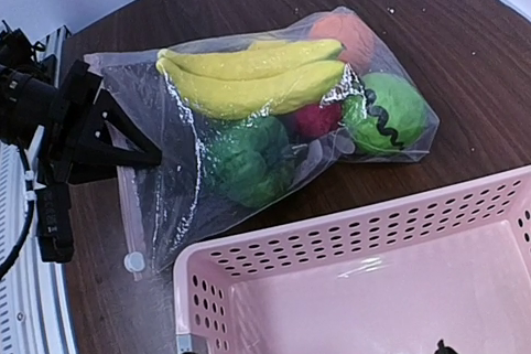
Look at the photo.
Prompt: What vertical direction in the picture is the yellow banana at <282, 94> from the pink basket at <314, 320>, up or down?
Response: Up.

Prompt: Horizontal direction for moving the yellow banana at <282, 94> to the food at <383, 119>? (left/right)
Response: Right.

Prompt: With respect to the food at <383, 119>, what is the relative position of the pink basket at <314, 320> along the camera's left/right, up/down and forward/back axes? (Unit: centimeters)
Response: 6.0 cm to the left / 16.9 cm down / 2.0 cm back.

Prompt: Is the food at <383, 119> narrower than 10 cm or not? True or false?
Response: True.

